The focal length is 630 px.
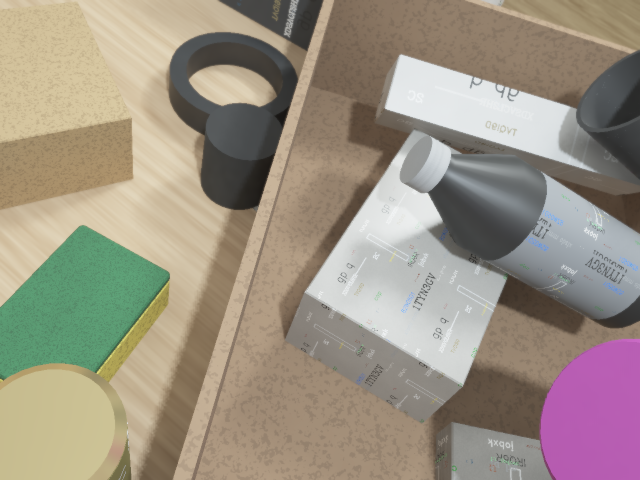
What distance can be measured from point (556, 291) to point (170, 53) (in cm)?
36.0

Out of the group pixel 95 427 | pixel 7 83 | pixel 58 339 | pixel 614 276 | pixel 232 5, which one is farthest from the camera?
pixel 232 5

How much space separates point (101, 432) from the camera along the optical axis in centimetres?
21.8

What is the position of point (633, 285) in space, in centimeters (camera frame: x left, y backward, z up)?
(-18.4, -36.9, -2.7)

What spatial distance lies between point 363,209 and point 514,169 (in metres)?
0.093

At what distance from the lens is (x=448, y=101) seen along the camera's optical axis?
421mm

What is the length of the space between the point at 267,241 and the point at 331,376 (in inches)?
4.16

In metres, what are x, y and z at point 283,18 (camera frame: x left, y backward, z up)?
(0.032, -0.556, 0.196)

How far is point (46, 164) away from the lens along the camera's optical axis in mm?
395

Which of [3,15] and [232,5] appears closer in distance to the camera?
[3,15]

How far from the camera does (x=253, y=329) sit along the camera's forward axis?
398 mm

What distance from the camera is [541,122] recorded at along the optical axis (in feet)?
1.397

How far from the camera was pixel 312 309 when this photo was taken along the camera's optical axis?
14.04 inches

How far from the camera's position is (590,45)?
46.2 cm

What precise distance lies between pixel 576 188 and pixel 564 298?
19.4 cm

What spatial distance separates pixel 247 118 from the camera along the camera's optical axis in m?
0.429

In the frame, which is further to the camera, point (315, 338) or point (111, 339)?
point (315, 338)

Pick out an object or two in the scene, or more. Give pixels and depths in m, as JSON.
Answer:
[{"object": "bottle", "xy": [532, 229], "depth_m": 0.346}]
